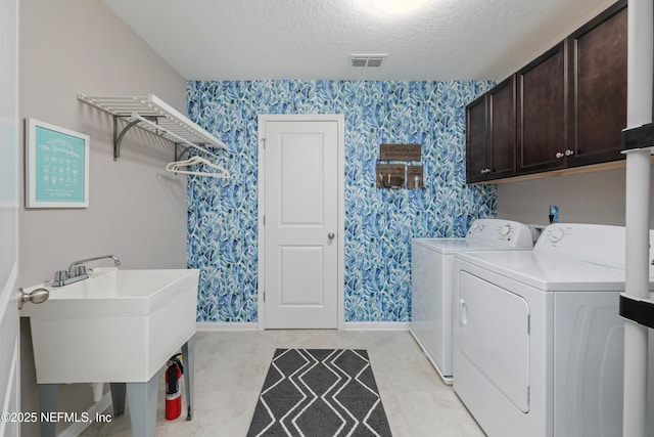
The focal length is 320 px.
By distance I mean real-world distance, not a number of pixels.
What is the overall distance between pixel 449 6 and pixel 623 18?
902 mm

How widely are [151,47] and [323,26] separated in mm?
1364

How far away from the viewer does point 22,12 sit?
141 cm

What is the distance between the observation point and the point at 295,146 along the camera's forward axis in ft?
10.6

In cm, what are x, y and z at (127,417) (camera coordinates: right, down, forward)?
(-116, 115, 189)

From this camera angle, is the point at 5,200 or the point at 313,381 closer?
the point at 5,200

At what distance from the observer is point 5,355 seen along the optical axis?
618 mm

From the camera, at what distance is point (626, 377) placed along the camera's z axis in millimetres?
728

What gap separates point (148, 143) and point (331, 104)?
1.67m

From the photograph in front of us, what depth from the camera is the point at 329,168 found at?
3207 millimetres

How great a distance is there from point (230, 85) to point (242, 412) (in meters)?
2.78

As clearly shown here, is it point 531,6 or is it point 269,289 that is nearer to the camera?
point 531,6

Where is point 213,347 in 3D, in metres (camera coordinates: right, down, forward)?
(-0.99, 1.12, 2.83)

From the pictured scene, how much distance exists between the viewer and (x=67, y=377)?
1.32m

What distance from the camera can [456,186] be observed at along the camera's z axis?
3.22 meters

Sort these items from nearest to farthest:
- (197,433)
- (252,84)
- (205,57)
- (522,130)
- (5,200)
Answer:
(5,200), (197,433), (522,130), (205,57), (252,84)

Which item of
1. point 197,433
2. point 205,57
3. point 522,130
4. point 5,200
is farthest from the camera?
point 205,57

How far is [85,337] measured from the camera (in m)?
1.29

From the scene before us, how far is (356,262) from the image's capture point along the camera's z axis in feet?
10.6

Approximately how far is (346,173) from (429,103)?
3.48ft

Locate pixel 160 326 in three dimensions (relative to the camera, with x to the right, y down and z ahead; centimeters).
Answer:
(-72, 47, 140)

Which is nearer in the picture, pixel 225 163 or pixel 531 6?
pixel 531 6

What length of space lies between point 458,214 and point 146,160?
2804 mm
